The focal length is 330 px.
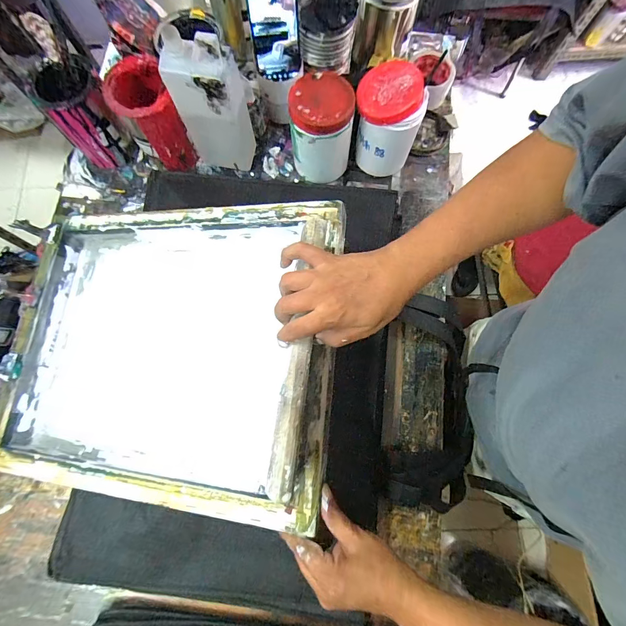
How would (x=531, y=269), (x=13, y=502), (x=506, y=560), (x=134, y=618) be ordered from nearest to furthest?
1. (x=134, y=618)
2. (x=13, y=502)
3. (x=531, y=269)
4. (x=506, y=560)

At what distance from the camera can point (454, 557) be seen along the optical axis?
1.187m

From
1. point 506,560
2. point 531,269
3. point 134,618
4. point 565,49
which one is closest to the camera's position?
point 134,618

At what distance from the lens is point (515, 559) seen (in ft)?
3.798

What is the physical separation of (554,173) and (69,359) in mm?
721

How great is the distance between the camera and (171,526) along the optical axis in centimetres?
51.0

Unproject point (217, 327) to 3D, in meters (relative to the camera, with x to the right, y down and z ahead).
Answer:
(-0.156, 0.024, 0.534)

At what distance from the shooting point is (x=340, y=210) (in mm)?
438

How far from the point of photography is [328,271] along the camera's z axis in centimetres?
34.2

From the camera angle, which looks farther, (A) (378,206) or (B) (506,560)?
(B) (506,560)

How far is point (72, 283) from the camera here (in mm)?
575

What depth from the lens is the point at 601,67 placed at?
5.350 ft

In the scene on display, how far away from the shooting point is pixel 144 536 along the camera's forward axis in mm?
490

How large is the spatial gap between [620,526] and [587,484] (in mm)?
41

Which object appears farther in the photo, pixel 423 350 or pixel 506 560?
pixel 506 560

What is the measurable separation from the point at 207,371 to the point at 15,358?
30.3cm

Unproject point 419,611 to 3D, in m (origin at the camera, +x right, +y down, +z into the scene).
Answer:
(0.104, 0.291, 0.319)

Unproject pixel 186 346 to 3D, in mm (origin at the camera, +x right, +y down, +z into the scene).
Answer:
(-206, 55, 532)

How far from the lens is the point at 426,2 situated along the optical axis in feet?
5.102

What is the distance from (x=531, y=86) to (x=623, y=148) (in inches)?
79.49

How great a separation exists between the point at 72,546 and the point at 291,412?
0.419 m

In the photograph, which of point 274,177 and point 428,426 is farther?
point 274,177

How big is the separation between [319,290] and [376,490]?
0.361 m
